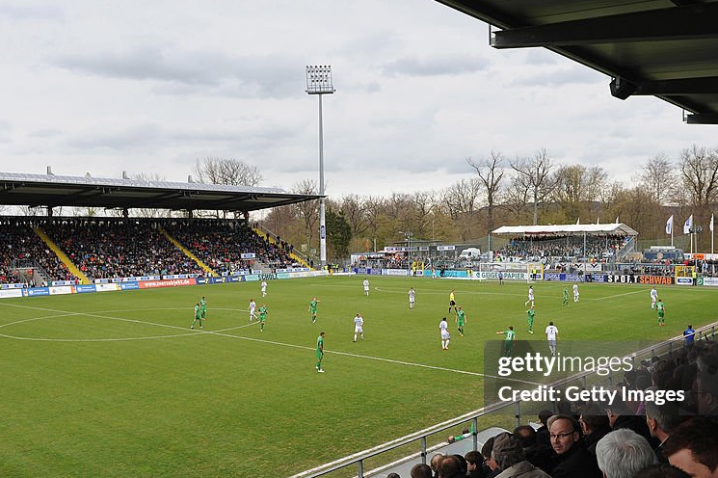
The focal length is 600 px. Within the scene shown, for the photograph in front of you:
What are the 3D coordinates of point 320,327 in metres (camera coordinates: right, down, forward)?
(-1.91, 4.43, 29.93)

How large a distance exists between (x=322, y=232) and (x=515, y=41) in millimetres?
67866

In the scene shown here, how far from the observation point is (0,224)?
60.0 m

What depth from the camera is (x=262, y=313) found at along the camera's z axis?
93.7 ft

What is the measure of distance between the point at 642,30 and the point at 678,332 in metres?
22.4

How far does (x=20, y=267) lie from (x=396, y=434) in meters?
52.4

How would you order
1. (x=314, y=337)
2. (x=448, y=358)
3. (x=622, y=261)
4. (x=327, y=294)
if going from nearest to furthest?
1. (x=448, y=358)
2. (x=314, y=337)
3. (x=327, y=294)
4. (x=622, y=261)

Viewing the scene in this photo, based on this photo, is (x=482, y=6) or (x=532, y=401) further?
(x=532, y=401)

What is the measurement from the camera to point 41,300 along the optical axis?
45950 millimetres

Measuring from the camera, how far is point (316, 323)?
3119cm

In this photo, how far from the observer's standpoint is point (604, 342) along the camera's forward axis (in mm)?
22861

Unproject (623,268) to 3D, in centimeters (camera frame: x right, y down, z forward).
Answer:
(2657, 298, 5910)

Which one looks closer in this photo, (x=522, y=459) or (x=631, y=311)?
(x=522, y=459)

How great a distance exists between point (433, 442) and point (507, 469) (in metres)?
7.40

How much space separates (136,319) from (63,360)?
11379mm

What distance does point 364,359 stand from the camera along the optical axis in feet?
70.3

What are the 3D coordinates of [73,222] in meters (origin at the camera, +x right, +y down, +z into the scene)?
(-30.10, -1.68, 65.15)

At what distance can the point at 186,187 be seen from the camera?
2228 inches

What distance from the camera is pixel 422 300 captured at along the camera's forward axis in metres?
41.8

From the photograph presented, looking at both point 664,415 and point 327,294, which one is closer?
point 664,415

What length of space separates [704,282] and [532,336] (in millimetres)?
30103

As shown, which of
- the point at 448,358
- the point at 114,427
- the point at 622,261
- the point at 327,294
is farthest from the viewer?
the point at 622,261

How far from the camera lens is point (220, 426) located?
14.0m
